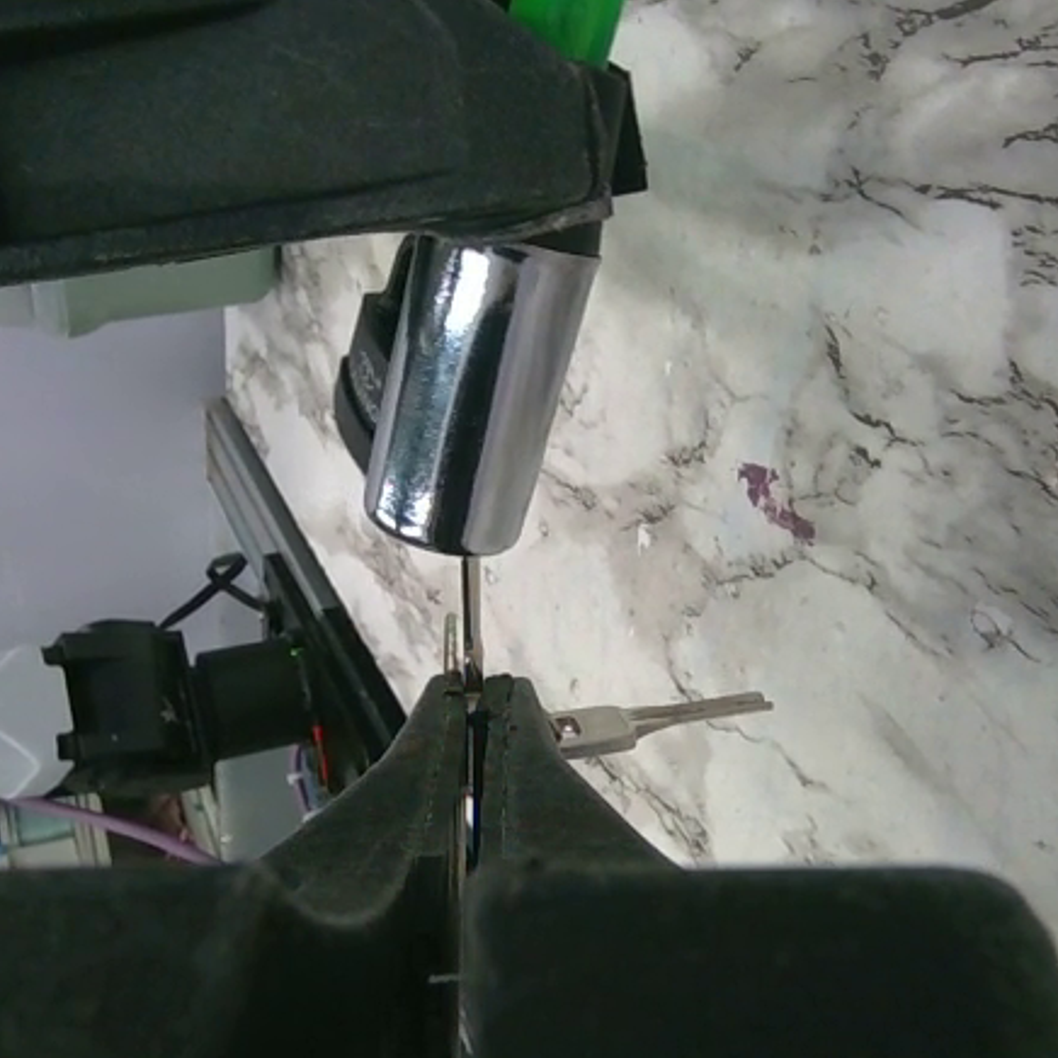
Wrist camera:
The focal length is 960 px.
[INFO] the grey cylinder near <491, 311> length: 0.038 m
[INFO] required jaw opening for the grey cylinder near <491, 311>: 0.021 m
